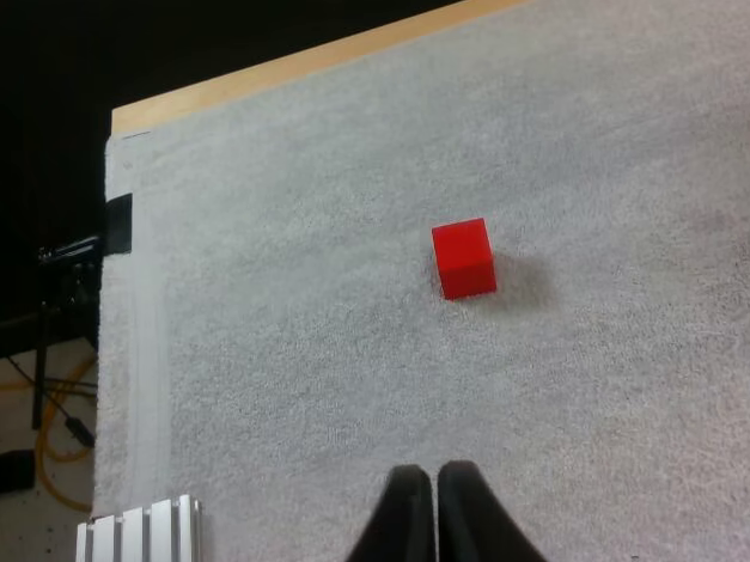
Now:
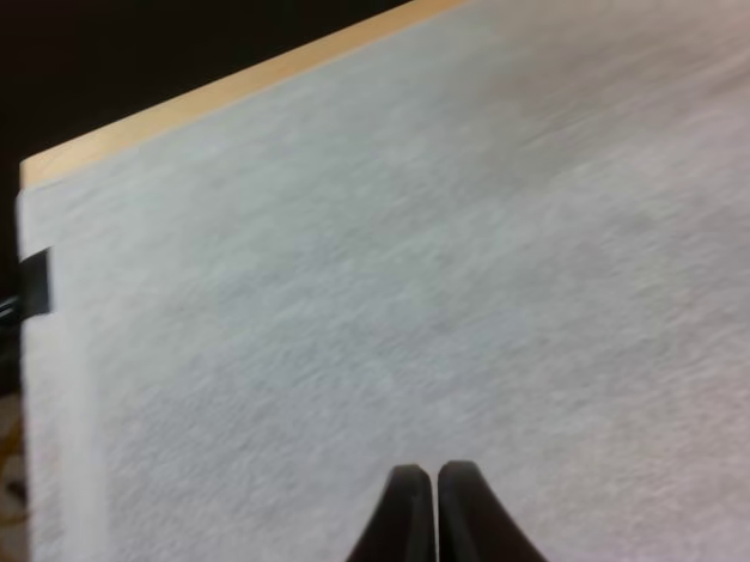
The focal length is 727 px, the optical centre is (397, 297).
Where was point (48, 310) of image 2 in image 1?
[126, 250]
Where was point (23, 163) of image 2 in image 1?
[114, 111]
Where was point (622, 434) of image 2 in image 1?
[675, 422]
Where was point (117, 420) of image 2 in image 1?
[185, 357]
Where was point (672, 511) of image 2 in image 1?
[718, 501]
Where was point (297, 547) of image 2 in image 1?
[345, 492]
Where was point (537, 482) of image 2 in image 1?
[585, 459]
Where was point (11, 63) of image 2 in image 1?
[108, 16]
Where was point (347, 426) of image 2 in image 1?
[403, 386]
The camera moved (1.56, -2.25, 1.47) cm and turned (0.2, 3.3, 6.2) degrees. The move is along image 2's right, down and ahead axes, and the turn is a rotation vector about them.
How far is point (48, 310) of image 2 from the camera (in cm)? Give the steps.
Same point in image 1: (126, 250)
Lens distortion: small
With the camera's turn undone = (126, 250) rotated by (-0.2, -3.3, -6.2) degrees = (74, 284)
Disparity in x = 74 - 48 = 26 px
Pixels from centre = 74 - 397 = -323 px
Depth = (focal length * move right - pixels from centre * move ahead) / disparity = (727 * 1.56 - (-323) * 1.47) / 26 = (1134.12 - (-474.81)) / 26 = 1608.93 / 26 = 61.9 cm
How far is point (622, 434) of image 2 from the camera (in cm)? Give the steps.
Same point in image 1: (675, 422)
Lens distortion: small
With the camera's turn undone = (675, 422) rotated by (-0.2, -3.3, -6.2) degrees = (640, 394)
Disparity in y = 394 - 434 = -40 px
Pixels from centre = 394 - 297 = 97 px
Depth = (focal length * move down - pixels from centre * move ahead) / disparity = (727 * (-2.25) - 97 * 1.47) / (-40) = (-1635.75 - 142.59) / (-40) = -1778.34 / (-40) = 44.5 cm
